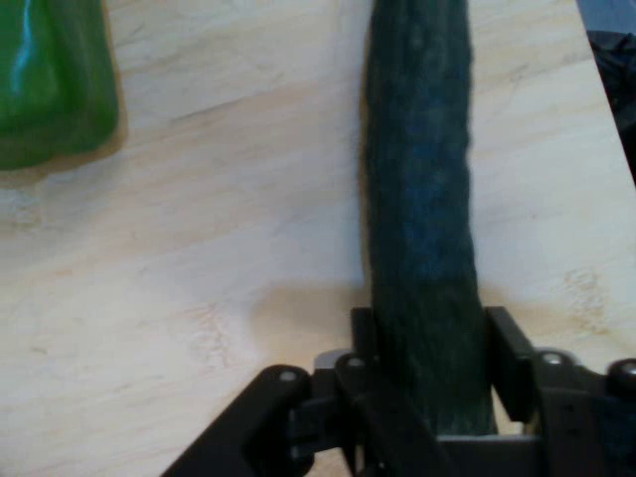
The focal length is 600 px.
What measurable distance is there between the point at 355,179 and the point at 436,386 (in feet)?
0.313

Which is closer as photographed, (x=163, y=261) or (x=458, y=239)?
(x=458, y=239)

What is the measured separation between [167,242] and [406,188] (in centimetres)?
10.6

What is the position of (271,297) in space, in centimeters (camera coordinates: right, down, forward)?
(-1.9, 2.4, 23.8)

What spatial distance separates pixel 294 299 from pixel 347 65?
0.316 feet

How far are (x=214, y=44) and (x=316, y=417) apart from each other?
0.556ft

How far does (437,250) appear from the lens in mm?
183

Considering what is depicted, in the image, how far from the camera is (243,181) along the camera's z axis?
0.242m

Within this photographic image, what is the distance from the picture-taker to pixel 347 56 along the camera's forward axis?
242mm

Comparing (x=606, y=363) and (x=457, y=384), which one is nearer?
(x=457, y=384)

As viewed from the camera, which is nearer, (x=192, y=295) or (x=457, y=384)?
(x=457, y=384)

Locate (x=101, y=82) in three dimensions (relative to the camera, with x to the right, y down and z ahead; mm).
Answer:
(-79, -57, 221)

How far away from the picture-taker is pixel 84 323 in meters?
0.244

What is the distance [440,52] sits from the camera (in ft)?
0.635

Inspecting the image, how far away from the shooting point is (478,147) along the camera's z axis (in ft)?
0.774

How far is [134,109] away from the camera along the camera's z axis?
0.248m

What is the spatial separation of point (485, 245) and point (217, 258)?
10.6 cm

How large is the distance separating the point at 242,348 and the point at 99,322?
0.059m

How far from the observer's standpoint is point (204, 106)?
245mm

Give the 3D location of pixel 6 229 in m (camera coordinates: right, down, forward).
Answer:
(-0.128, -0.004, 0.249)

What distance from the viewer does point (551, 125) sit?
0.768 feet
